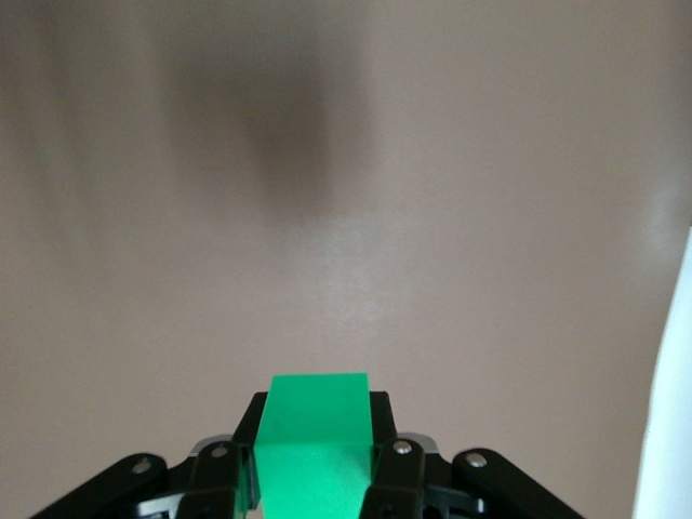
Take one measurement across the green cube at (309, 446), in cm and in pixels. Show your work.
Actual span: about 3.3 cm
Edges: (254, 446), (372, 446)
Apparent span = 372 - 254 = 118 px
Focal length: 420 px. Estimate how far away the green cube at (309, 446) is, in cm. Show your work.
Distance from the camera = focal length * actual span / apparent span = 420 * 3.3 / 118 = 11.7 cm
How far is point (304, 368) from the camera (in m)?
0.358
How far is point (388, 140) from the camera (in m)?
0.308
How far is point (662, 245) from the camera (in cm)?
34.5
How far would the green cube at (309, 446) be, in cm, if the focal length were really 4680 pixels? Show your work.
Distance from the camera = focal length * actual span / apparent span = 4680 * 3.3 / 118 = 130.9 cm
